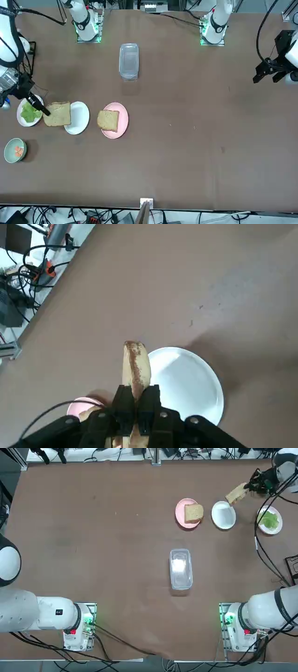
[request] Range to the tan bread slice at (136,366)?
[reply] 13.8 cm
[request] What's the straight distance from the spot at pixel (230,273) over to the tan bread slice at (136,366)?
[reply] 25.3 cm
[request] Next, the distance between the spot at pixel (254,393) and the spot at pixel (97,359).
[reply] 35.8 cm
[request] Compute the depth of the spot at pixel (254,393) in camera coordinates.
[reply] 29.7 cm
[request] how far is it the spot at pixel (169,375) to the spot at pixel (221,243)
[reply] 25.4 cm
